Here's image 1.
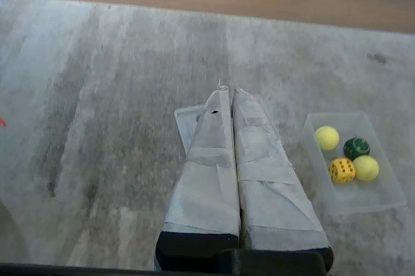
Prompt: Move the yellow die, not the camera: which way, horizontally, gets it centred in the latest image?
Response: Left.

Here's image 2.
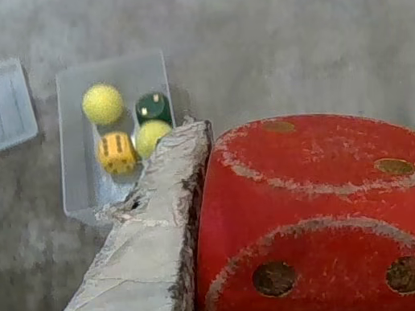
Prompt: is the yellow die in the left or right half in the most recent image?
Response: Left.

